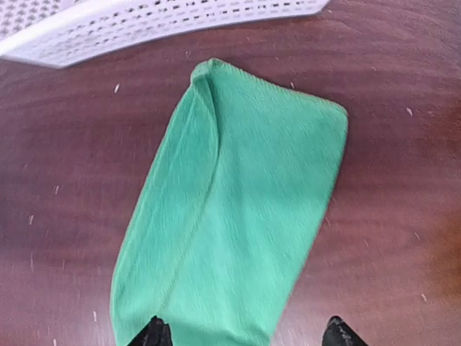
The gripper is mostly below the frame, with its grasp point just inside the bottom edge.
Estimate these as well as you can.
Report fingertip-to-green towel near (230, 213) range.
Answer:
Approximately 0.13 metres.
The basket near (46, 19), relative to the gripper: left side or right side?
Answer:
Left.
wrist view, how much up or down to line the jaws with the basket?
Answer:
Up by 0.13 metres.
